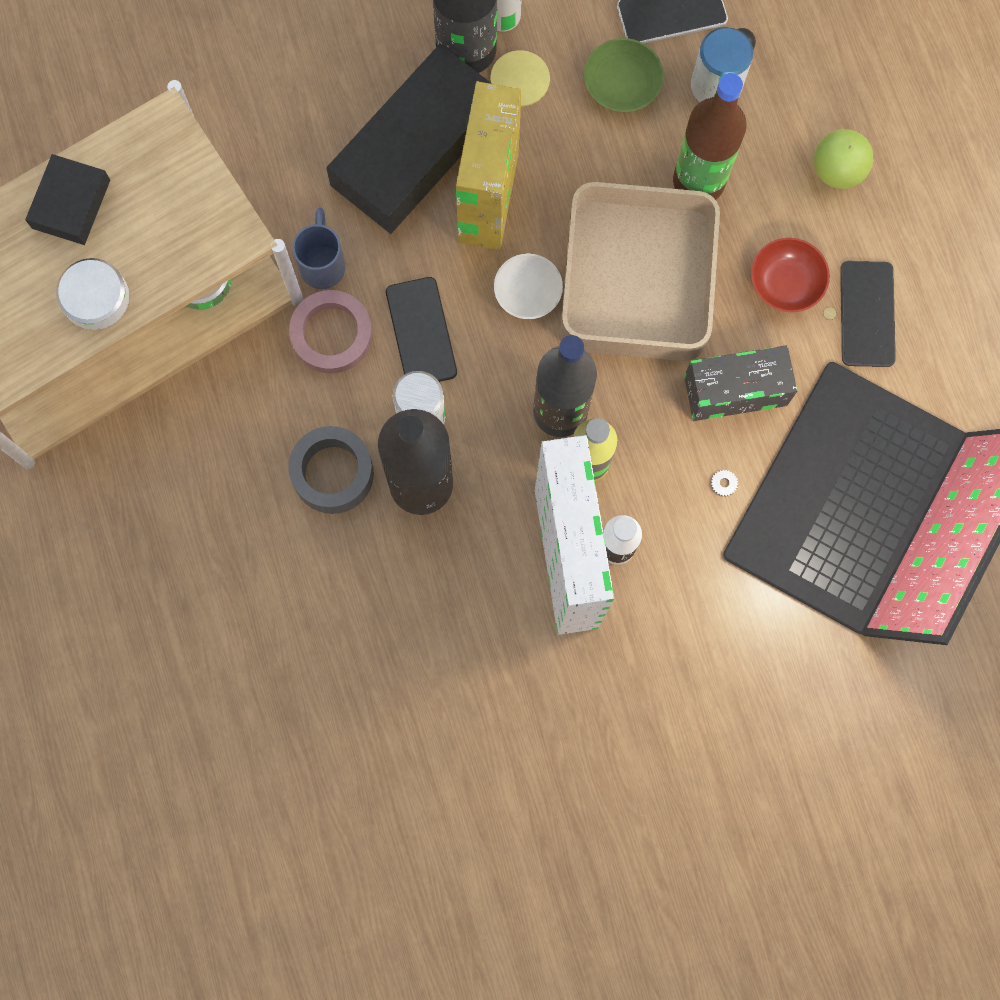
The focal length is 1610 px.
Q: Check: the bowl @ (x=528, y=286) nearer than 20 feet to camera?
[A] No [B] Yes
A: [B]
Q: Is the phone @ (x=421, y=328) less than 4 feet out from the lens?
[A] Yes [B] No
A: [B]
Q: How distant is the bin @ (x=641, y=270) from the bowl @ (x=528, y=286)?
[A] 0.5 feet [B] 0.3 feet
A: [A]
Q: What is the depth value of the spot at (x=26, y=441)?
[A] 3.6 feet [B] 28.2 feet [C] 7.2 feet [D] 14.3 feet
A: [C]
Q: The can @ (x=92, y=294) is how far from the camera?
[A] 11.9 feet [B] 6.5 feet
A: [B]
